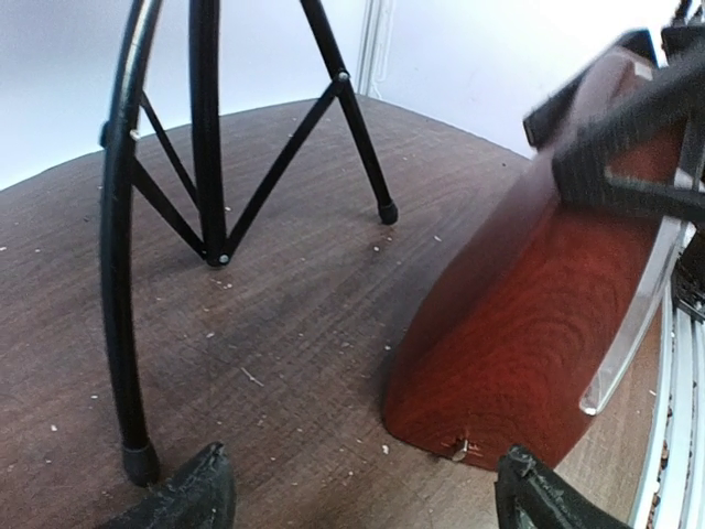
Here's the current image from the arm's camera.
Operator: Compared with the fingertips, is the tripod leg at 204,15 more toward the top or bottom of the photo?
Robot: The tripod leg at 204,15 is closer to the top edge than the fingertips.
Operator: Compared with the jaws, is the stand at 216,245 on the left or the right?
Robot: It's left for the stand at 216,245.
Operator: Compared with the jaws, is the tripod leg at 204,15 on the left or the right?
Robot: It's left for the tripod leg at 204,15.
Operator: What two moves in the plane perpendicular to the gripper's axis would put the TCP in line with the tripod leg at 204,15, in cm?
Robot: It's 8.8 centimetres to the left and 15.1 centimetres up in the gripper's frame.
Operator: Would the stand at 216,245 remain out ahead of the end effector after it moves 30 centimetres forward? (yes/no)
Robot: No.
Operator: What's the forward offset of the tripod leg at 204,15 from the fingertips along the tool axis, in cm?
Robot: It's 13.5 centimetres.
